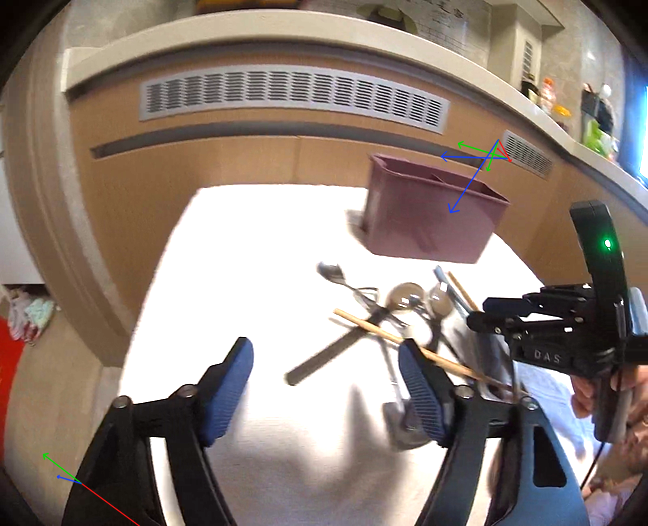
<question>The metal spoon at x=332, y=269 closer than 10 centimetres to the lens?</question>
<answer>No.</answer>
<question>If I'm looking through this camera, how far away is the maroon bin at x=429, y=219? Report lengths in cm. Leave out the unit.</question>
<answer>26.5</answer>
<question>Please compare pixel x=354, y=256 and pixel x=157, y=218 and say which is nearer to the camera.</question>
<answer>pixel x=354, y=256</answer>
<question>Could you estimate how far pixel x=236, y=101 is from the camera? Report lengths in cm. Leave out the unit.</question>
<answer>32.9</answer>
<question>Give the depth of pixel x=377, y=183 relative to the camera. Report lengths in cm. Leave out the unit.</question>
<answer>26.2</answer>
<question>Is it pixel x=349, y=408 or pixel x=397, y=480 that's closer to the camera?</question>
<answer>pixel x=397, y=480</answer>
